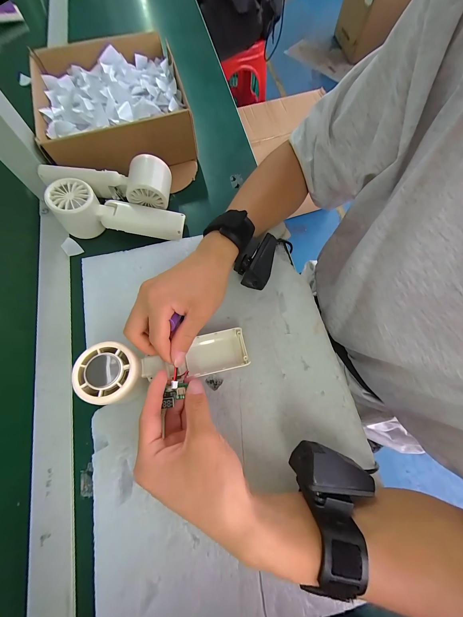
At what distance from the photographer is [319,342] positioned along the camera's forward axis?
0.914ft

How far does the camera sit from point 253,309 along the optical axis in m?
0.293

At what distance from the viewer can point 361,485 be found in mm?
195

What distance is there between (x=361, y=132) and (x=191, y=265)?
0.716ft

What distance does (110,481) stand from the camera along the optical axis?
23.2cm

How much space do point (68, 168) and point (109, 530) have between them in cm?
41.2

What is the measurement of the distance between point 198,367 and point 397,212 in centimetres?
24.1

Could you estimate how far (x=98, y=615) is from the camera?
198mm

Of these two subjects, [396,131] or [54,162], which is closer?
[396,131]

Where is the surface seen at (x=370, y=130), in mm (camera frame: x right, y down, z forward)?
(140, -178, 234)

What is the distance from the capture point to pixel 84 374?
21.2cm

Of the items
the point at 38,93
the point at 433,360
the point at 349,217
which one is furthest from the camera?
the point at 38,93

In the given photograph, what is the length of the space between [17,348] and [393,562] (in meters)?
0.734

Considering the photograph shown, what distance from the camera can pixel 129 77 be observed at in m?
0.355

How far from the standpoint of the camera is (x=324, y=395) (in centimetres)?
26.0

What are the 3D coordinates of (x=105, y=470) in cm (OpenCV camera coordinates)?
(-12.7, 16.3, 23.5)

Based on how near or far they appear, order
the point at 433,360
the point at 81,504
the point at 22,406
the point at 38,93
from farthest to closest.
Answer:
1. the point at 22,406
2. the point at 38,93
3. the point at 81,504
4. the point at 433,360

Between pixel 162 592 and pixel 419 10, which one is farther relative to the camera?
pixel 162 592

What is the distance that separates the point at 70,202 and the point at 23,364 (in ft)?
1.588

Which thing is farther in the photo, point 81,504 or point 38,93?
point 38,93

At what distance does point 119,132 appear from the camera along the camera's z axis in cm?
30.3

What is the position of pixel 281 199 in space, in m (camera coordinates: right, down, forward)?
(0.065, -0.140, 0.301)

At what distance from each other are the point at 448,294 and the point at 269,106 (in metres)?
1.264
